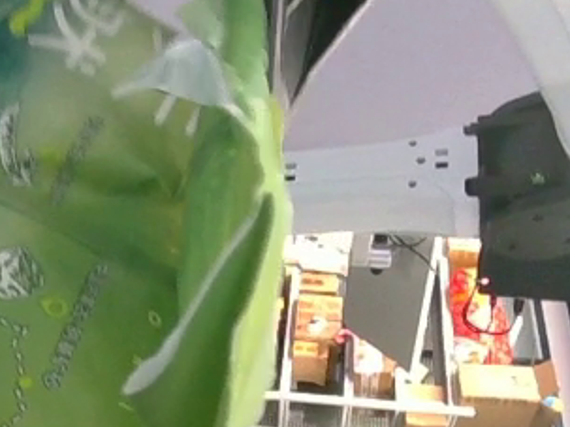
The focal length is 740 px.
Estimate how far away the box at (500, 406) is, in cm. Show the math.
Actual size ≈ 52.5 cm
Edge pixels: (462, 402), (557, 413)
Size in the image = √((557 - 462)² + (413 - 402)²) = 96 px
Distance from the camera = focal length · actual size / size in the image = 740 · 52.5 / 96 = 404.7 cm
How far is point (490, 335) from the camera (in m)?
4.40
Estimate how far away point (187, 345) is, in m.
0.09
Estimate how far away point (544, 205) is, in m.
0.46
